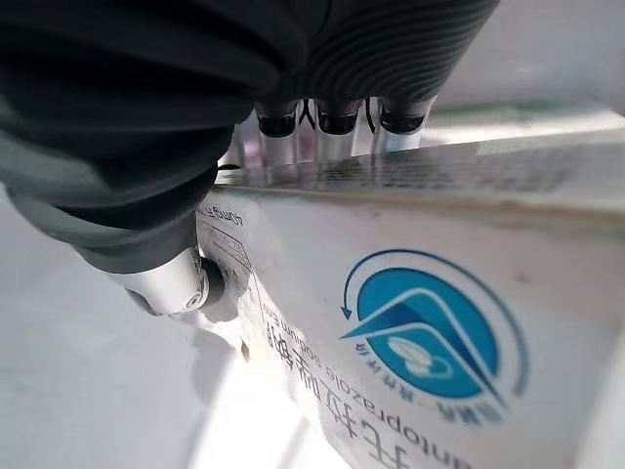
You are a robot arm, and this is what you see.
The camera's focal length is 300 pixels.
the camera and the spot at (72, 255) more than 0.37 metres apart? no
